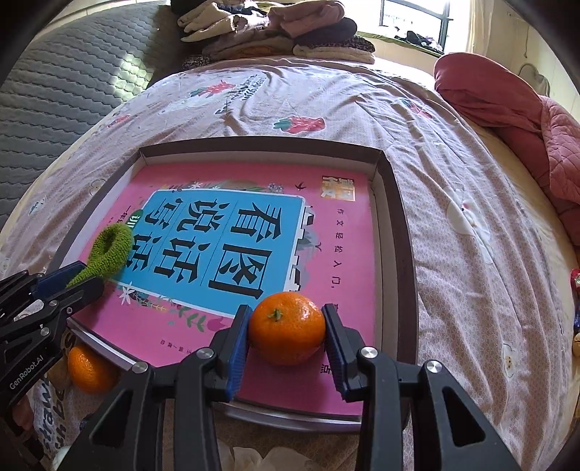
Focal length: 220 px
If a portrait-mode effect kept the foreground crisp and blurred the background, which of the book or the orange tangerine @ (x=286, y=328) would end up blurrier? Format: JSON

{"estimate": "the book"}

Moving at the same steady speed straight from the camera, which could the gripper reach first, the book or the orange tangerine @ (x=286, y=328)? Format: JSON

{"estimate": "the orange tangerine"}

To get the tray @ (x=394, y=202) out of the picture by the shortest sideways route, do I slide it left or right? Format: JSON

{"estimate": "right"}

Left or right: which direction should I push the tray @ (x=394, y=202) to close its gap with the photo's centre line? Format: JSON

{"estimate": "left"}

